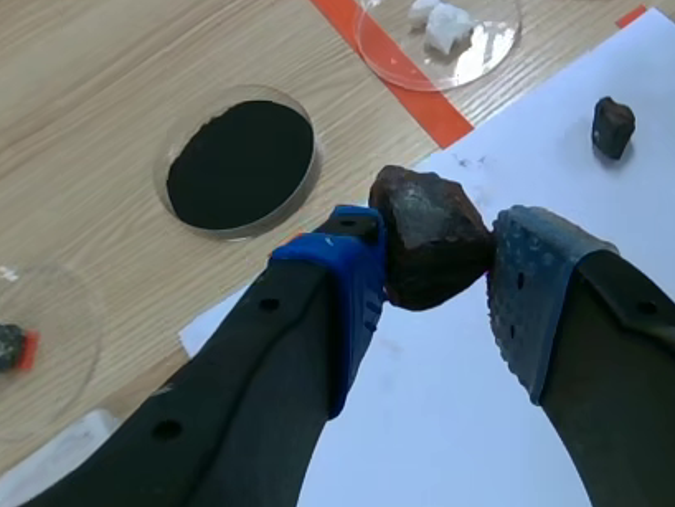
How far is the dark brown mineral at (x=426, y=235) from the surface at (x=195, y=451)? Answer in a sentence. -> That's roughly 73 mm.
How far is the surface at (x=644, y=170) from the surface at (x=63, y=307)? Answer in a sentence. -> That's roughly 296 mm.
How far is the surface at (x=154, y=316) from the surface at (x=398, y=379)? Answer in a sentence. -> That's roughly 127 mm.
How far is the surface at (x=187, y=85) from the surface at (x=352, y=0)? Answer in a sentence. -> That's roughly 109 mm.
